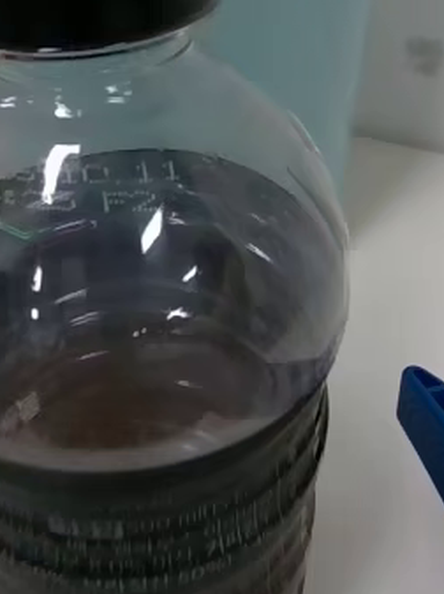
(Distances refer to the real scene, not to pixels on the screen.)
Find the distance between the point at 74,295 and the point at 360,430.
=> 6.7in
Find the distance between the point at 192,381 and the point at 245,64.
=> 5.5in
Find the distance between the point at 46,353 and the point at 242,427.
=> 1.0in
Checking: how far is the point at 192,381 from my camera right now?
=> 3.3in
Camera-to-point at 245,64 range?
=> 7.9in
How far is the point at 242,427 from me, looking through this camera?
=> 3.4in
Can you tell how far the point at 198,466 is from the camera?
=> 3.4in
